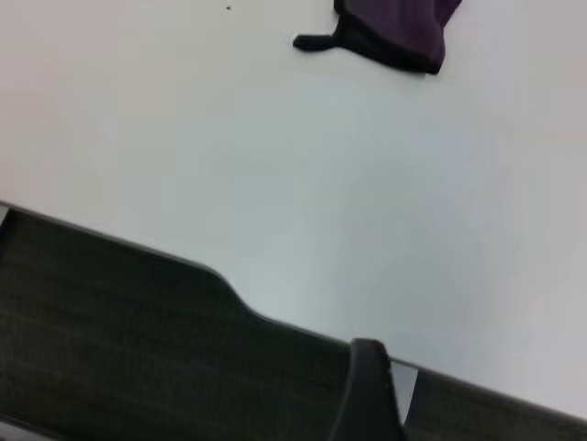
- distance from camera to pixel (273, 167) (m)? Return JSON.
- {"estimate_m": 0.484}
- distance from camera to pixel (284, 136) (m)? Return JSON.
- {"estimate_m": 0.493}
- distance from camera to pixel (396, 131) (m)? Return JSON.
- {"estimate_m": 0.498}
- distance from camera to pixel (164, 58) (m)? Return JSON.
- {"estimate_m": 0.511}
- distance from camera to pixel (110, 382) (m)? Return JSON.
- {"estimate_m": 1.355}
